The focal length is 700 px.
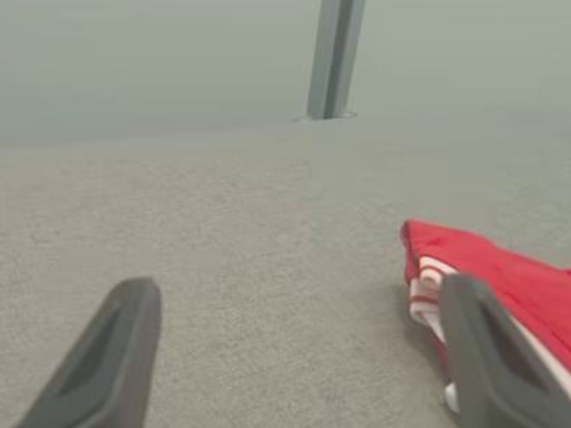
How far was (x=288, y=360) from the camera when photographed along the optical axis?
284 mm

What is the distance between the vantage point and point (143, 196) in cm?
39.0

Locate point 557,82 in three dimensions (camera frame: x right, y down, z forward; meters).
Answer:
(0.428, -0.207, 1.109)

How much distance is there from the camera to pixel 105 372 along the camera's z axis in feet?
0.273

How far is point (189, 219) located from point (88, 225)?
0.050 metres

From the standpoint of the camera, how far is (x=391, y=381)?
0.922 feet

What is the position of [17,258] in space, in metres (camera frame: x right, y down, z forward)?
(-0.119, 0.020, 0.323)

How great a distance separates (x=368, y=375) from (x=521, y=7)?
84.7 cm

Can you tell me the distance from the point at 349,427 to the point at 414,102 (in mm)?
782

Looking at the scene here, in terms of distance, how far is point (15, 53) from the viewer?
701 millimetres

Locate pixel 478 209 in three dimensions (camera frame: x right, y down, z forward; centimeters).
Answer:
(11.5, -0.2, 42.3)

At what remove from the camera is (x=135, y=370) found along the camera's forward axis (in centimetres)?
8.7

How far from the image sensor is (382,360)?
29.1 centimetres

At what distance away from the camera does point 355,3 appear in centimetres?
86.2

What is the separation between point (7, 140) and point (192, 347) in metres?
0.533

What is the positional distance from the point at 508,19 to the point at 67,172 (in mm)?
771

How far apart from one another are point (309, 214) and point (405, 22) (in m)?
0.599

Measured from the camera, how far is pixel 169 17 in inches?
30.02
